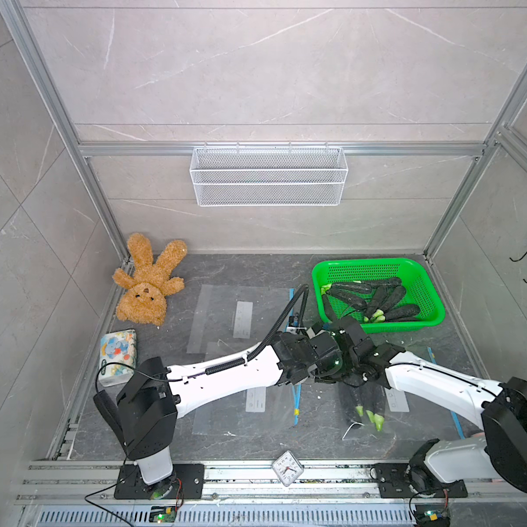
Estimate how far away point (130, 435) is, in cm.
45.3
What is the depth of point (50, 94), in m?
0.809
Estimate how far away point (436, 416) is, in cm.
85.0
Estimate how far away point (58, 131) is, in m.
0.871
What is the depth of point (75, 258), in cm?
95.7
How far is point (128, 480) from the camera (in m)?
0.753
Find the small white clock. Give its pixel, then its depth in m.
(288, 468), 0.754 m
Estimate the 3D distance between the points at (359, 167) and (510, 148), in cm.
38.3
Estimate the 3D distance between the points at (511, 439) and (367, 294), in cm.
68.8
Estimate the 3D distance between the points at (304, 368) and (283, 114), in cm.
68.3
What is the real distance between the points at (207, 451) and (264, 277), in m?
0.587
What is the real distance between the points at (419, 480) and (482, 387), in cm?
31.2
